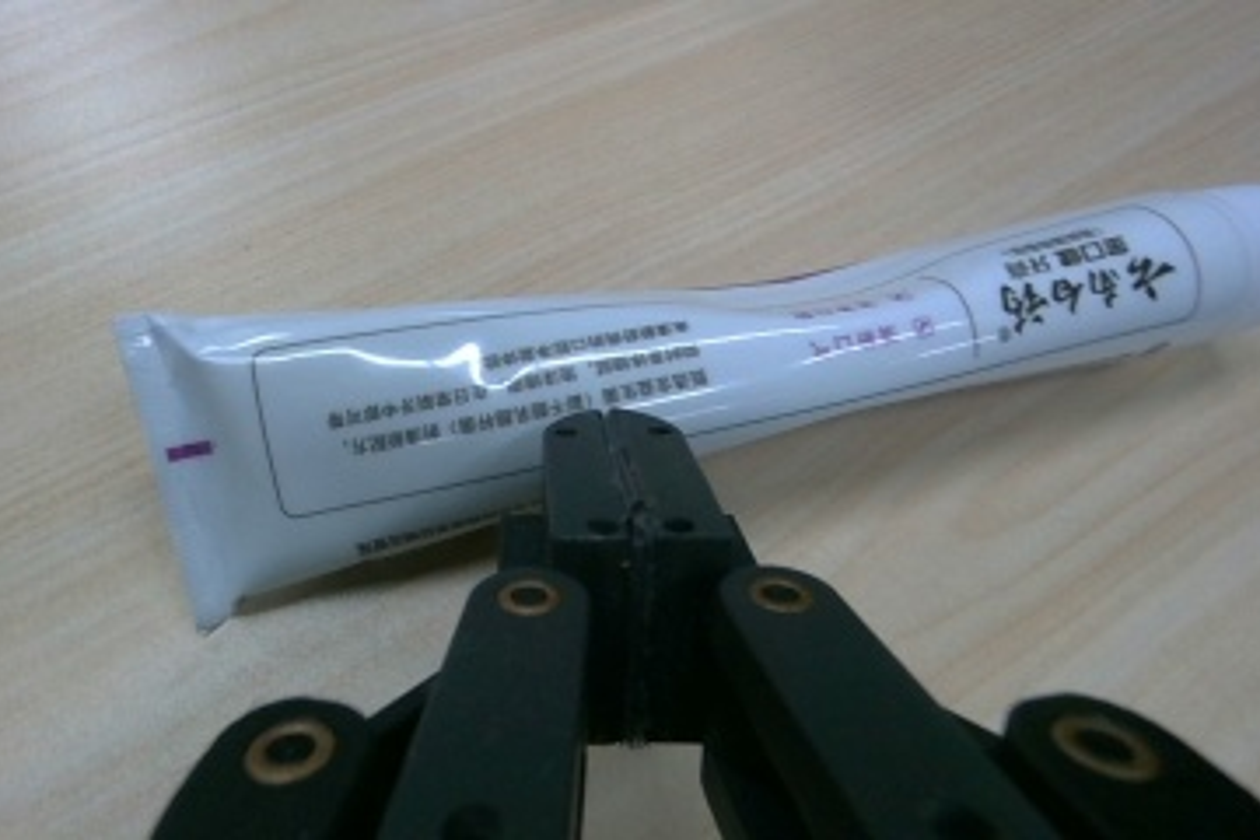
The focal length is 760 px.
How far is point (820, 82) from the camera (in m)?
0.18
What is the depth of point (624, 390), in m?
0.11
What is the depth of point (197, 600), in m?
0.11
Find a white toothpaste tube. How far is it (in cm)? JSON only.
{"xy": [341, 425], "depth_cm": 10.7}
